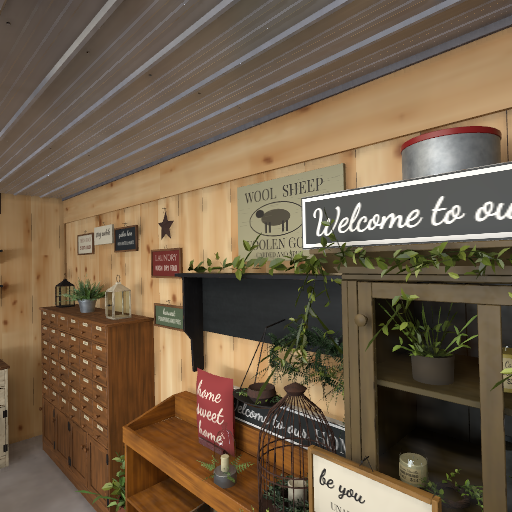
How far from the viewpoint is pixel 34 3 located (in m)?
1.022

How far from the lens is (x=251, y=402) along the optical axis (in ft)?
5.345

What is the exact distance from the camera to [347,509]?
1.022 m

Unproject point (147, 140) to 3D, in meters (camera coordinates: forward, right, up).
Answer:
(2.177, -0.632, 0.673)

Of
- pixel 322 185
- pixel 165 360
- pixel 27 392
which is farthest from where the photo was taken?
pixel 27 392

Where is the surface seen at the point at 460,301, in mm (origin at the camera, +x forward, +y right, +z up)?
(837, 458, -102)

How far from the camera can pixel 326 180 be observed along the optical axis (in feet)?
5.262

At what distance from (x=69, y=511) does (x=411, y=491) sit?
2695 millimetres

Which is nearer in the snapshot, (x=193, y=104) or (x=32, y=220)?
(x=193, y=104)

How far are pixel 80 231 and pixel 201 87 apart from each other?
2.719 metres

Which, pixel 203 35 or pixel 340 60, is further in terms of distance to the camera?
pixel 340 60

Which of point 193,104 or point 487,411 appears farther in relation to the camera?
point 193,104

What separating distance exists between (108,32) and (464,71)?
1.144 metres

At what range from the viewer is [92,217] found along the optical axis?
3.493 m

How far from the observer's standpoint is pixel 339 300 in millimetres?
1563

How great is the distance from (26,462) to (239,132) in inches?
133.19

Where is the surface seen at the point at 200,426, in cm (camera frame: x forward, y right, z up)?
(193.9, -28.8, -88.5)

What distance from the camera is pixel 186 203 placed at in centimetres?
239.5

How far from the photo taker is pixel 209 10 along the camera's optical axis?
1.066 metres

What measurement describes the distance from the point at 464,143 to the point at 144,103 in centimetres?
131.5

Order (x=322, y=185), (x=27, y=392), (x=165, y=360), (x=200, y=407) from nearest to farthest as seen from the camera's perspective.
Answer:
1. (x=322, y=185)
2. (x=200, y=407)
3. (x=165, y=360)
4. (x=27, y=392)

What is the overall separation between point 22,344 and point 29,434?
0.908 metres

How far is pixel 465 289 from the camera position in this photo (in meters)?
0.830
